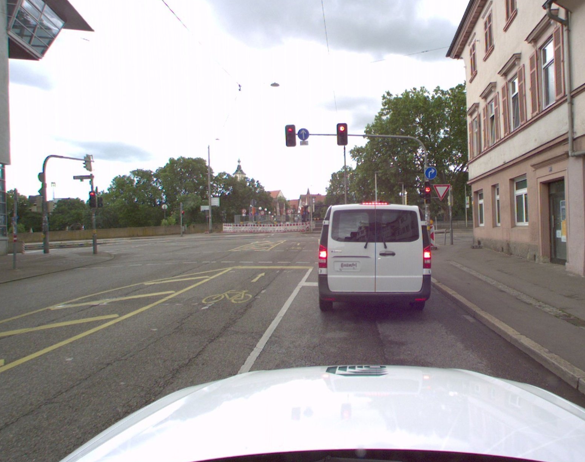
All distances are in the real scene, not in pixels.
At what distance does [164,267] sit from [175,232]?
1435 inches

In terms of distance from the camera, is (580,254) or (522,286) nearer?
(522,286)

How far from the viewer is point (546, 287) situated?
289 inches

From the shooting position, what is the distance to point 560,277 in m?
8.25

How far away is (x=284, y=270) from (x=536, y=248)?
8.16 meters

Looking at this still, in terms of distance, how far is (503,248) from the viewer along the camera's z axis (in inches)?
540

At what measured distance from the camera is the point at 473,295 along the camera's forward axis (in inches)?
268

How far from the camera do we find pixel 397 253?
18.3ft

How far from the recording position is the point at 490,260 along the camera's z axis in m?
11.9

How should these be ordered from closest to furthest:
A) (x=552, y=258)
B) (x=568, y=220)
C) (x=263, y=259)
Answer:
(x=568, y=220), (x=552, y=258), (x=263, y=259)

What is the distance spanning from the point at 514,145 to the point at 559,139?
11.9 feet

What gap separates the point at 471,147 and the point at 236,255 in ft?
42.1

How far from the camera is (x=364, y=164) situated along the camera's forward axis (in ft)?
143

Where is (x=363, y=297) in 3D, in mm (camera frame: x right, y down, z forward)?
(1125, 1016, 5575)

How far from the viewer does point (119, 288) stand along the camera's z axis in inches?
382

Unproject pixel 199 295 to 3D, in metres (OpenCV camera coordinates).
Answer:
(-1.92, 1.38, 8.41)

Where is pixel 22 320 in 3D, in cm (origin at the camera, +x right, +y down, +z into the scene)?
(-438, 147, 696)

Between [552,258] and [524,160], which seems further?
[524,160]

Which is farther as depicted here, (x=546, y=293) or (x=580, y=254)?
(x=580, y=254)

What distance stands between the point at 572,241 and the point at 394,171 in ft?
107

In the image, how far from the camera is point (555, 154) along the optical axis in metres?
9.41

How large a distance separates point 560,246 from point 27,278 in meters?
17.2

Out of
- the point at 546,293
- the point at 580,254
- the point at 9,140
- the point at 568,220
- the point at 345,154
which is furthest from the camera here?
the point at 345,154
